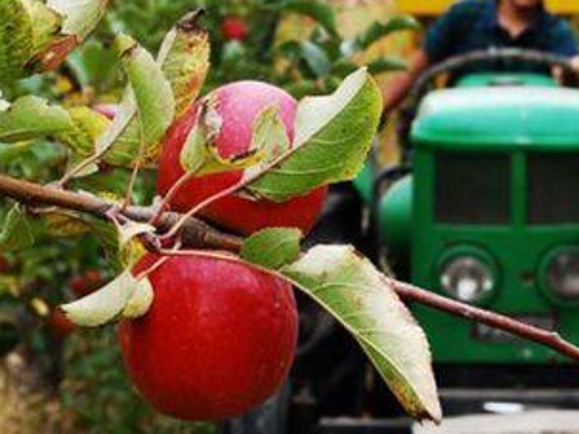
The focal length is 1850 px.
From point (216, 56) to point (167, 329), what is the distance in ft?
8.14

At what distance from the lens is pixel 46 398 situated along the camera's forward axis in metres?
6.88

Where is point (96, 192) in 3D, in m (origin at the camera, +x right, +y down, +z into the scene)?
(-0.09, -0.01, 0.89)

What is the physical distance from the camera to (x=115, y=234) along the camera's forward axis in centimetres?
75

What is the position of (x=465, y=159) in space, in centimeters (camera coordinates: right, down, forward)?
(38, -12, 399)

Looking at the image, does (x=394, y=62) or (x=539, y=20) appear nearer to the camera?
(x=394, y=62)

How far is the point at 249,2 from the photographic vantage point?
12.3ft

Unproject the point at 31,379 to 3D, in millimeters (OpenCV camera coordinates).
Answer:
(-989, 623, 7121)

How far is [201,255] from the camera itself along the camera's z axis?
74cm

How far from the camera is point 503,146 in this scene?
3.93 meters

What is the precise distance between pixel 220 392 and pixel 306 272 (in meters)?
0.11

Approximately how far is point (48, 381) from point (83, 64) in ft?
14.5

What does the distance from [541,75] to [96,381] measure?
2250 millimetres

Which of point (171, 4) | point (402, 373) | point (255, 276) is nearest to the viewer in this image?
point (402, 373)

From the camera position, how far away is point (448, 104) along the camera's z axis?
3.96 meters

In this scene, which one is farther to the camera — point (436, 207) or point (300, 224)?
point (436, 207)

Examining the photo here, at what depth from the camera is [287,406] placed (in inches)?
153

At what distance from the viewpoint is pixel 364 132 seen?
729 millimetres

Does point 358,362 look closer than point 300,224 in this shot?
No

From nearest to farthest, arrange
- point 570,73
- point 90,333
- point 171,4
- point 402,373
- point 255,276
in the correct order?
point 402,373 < point 255,276 < point 171,4 < point 570,73 < point 90,333

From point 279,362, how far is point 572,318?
3308 mm

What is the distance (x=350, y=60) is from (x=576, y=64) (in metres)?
1.48

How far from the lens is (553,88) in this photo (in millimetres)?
4058
